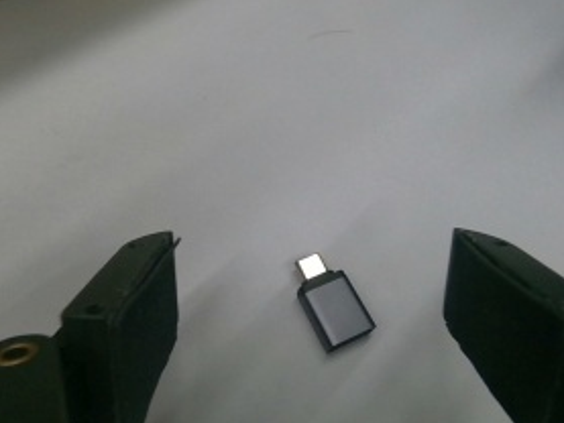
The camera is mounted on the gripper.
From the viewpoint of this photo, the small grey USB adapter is 11.7 centimetres away.
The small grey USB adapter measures 1.4 centimetres across.
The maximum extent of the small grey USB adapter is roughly 2.7 centimetres.
